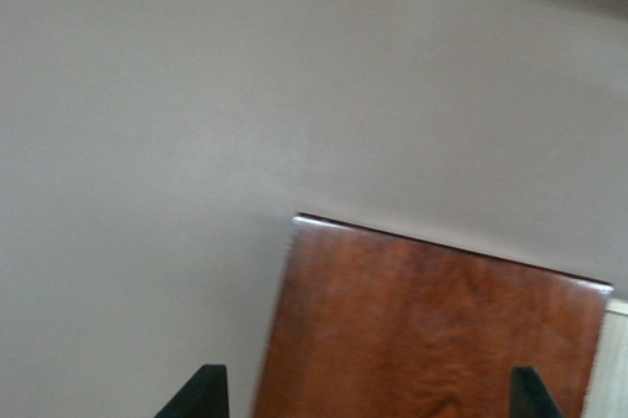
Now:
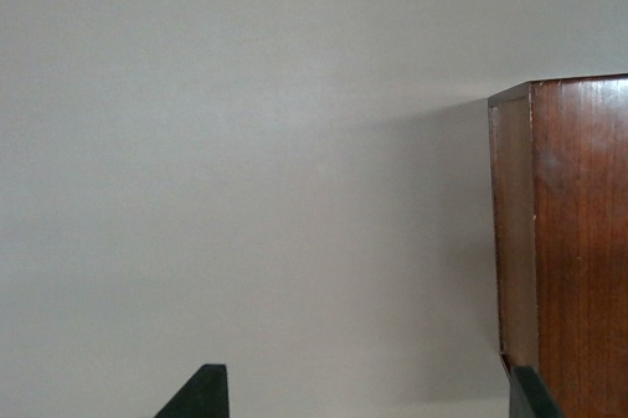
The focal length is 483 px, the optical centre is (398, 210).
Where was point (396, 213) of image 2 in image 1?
[235, 304]
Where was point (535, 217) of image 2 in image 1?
[269, 346]
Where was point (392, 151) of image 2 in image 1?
[250, 244]
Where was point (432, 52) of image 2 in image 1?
[313, 165]
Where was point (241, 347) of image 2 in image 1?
[52, 388]
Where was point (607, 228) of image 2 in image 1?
[333, 381]
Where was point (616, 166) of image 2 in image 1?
[357, 321]
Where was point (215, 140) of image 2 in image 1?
[104, 185]
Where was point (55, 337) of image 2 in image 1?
out of view
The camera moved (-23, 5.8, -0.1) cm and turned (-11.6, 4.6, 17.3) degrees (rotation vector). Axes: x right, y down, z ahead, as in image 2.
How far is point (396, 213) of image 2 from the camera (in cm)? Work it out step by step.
Same point in image 1: (235, 304)
Lens distortion: small
With the camera's turn undone = (235, 304) rotated by (11.6, -4.6, -17.3) degrees = (218, 257)
Disparity in x = 218 − 396 = -178 px
Pixels from centre = 218 − 398 = -180 px
Depth = (focal length × move right − pixels from centre × move ahead) ÷ disparity = (483 × (-23) − (-180) × (-0.1)) ÷ (-178) = (-11109 − 18) ÷ (-178) = -11127 ÷ (-178) = 62.5 cm
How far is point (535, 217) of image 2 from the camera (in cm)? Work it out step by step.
Same point in image 1: (269, 346)
Lens distortion: small
With the camera's turn undone = (269, 346) rotated by (11.6, -4.6, -17.3) degrees = (265, 285)
Disparity in x = 265 − 535 = -270 px
Pixels from centre = 265 − 398 = -133 px
Depth = (focal length × move right − pixels from centre × move ahead) ÷ disparity = (483 × (-23) − (-133) × (-0.1)) ÷ (-270) = (-11109 − 13.3) ÷ (-270) = -11122.3 ÷ (-270) = 41.2 cm
